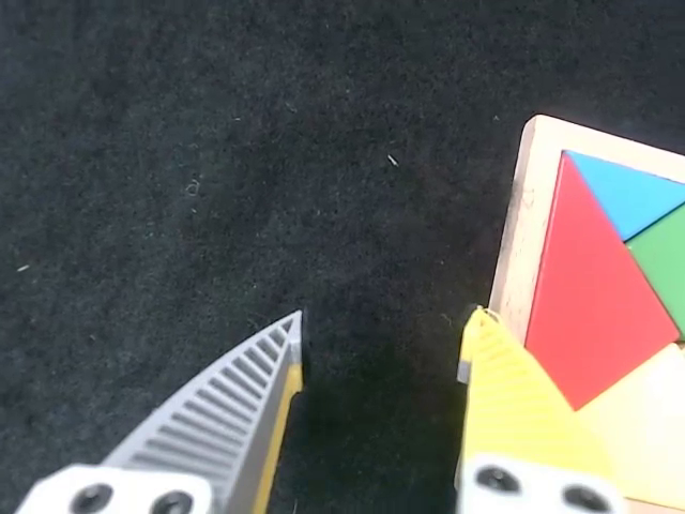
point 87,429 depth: 0.140 metres
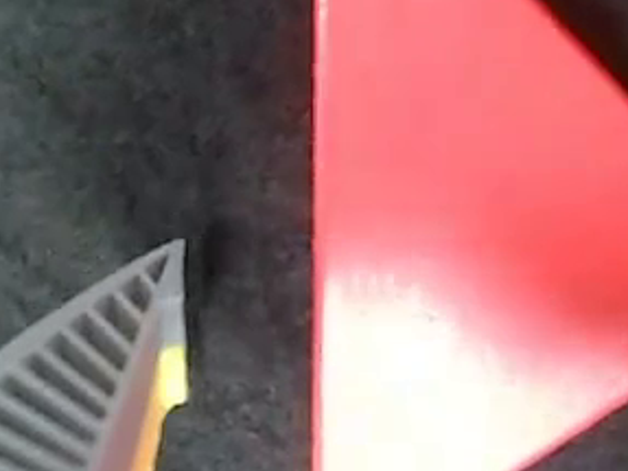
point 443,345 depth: 0.110 metres
